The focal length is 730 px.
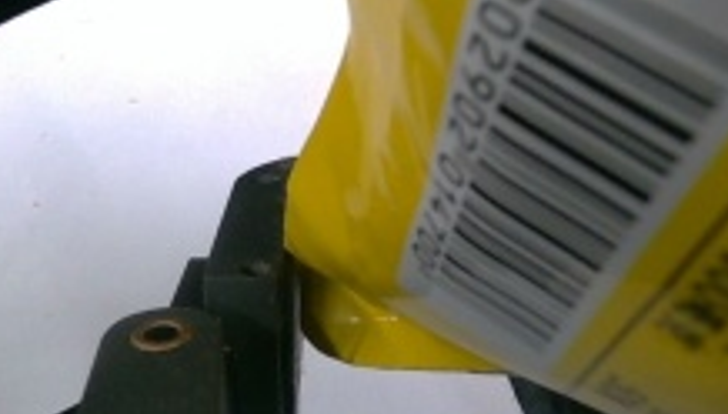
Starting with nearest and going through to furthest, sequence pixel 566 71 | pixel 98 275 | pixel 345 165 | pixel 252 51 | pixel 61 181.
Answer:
pixel 566 71 → pixel 345 165 → pixel 98 275 → pixel 61 181 → pixel 252 51

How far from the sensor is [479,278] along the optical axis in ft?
0.213

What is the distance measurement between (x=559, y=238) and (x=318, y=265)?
0.037 meters

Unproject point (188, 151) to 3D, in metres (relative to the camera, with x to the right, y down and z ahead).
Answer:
(-0.070, -0.022, 0.286)

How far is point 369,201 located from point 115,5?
0.330m

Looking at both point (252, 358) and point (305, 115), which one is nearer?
point (252, 358)

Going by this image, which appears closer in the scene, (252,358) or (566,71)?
(566,71)

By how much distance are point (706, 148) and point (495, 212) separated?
0.058 ft

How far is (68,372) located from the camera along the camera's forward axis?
0.232m

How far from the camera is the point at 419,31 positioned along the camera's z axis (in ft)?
0.174

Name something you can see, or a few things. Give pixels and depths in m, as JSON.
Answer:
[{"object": "bag", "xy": [699, 118], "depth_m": 0.043}, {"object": "white barcode label", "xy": [586, 101], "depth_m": 0.047}]

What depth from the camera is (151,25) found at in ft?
1.130

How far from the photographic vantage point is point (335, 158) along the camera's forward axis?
0.254 ft

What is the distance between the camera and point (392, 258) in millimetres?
72

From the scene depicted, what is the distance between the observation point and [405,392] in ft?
0.688

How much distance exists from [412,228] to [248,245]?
0.029 metres

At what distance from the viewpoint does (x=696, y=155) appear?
4.5cm

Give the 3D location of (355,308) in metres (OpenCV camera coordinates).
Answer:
(-0.001, 0.012, 0.089)
